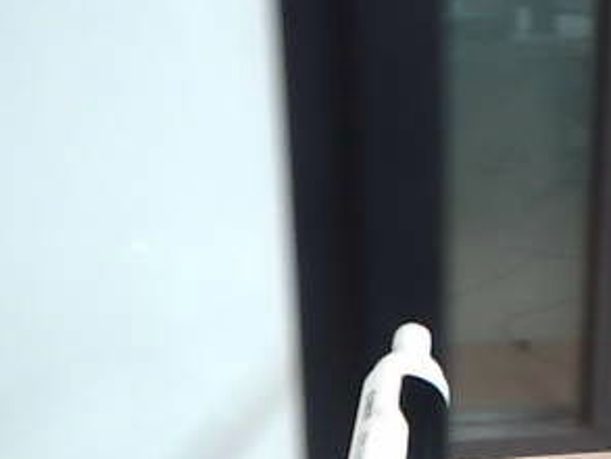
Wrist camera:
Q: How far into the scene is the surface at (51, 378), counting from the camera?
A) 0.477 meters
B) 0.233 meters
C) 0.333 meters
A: B)
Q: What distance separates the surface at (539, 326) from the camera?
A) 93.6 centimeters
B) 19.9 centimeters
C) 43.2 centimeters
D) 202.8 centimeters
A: D)
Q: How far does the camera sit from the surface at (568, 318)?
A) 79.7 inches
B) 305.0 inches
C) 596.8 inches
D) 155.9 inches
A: A)
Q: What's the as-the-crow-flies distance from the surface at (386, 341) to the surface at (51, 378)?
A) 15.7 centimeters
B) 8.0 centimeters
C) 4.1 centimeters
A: B)
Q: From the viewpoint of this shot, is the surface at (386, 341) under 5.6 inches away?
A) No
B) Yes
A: A)
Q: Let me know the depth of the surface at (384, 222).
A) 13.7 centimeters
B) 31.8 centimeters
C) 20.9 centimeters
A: C)
